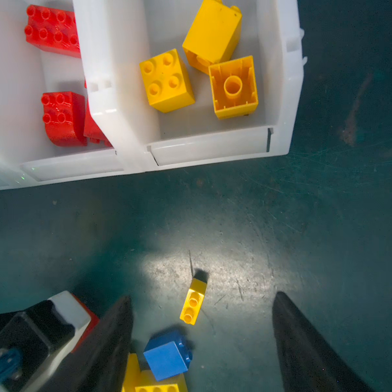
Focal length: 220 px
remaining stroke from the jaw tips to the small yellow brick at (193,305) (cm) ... 7.5
